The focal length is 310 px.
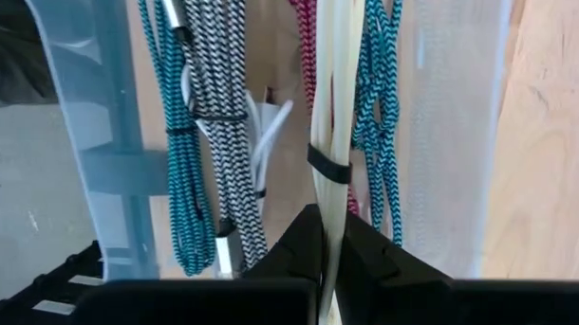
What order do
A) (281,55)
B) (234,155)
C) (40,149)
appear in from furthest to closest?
1. (40,149)
2. (281,55)
3. (234,155)

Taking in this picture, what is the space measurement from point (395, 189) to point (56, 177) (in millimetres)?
1427

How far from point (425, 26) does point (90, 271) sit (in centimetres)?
43.4

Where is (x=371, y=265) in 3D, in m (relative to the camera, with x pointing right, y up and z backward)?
(0.017, -0.021, -0.062)

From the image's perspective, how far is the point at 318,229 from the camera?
0.271 ft

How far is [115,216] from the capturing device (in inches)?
7.23

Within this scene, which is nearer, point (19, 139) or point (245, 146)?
point (245, 146)

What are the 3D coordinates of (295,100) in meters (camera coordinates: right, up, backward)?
(0.003, 0.031, -0.153)

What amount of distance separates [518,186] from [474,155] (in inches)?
1.07

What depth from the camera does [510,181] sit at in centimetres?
15.0

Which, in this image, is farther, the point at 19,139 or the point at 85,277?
the point at 19,139

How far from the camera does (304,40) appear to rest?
0.431 ft

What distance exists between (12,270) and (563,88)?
6.390ft

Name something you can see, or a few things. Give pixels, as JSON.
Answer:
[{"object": "black tie", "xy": [328, 166]}, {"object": "cream cable", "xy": [328, 95]}]

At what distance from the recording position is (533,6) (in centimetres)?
12.8

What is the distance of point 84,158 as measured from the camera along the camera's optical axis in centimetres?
17.8

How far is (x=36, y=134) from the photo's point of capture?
1152mm

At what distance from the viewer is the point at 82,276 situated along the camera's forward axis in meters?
0.368
